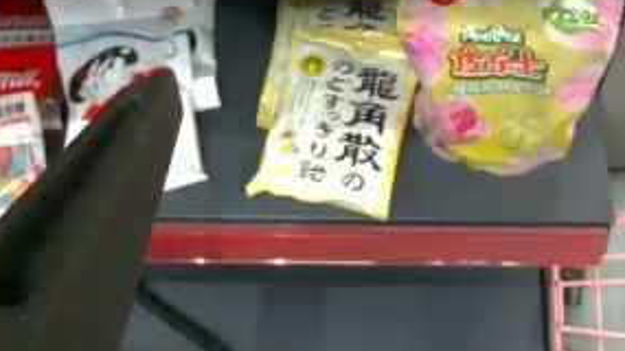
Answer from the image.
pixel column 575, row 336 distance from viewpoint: 99.9 cm.
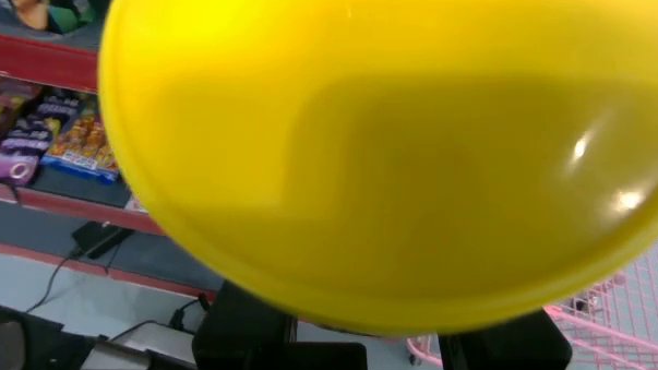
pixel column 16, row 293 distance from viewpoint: 109.7 cm.
